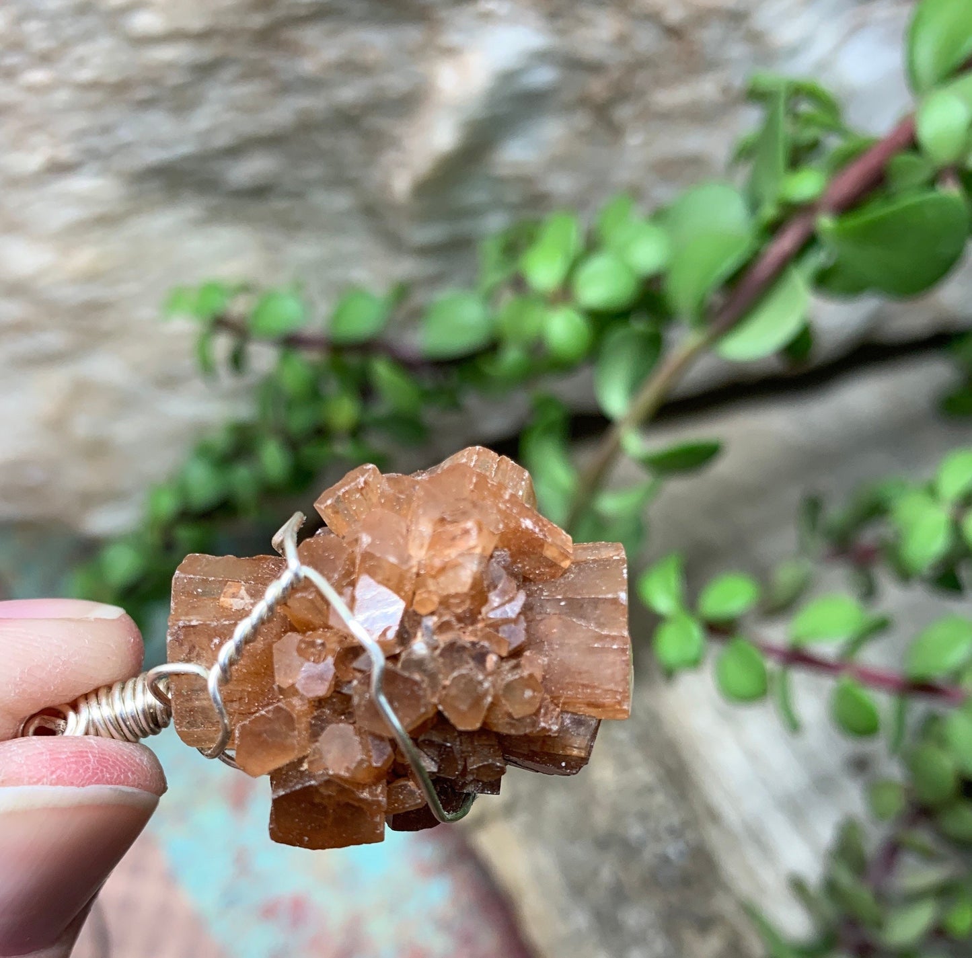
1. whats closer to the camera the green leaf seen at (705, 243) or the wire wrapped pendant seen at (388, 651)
the wire wrapped pendant
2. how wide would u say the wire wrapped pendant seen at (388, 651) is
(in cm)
3.2 centimeters
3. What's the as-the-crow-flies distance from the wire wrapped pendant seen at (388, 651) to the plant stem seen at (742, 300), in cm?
6.7 centimeters
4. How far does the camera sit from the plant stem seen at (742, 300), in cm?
15.4 centimeters
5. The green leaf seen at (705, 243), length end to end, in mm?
16 millimeters
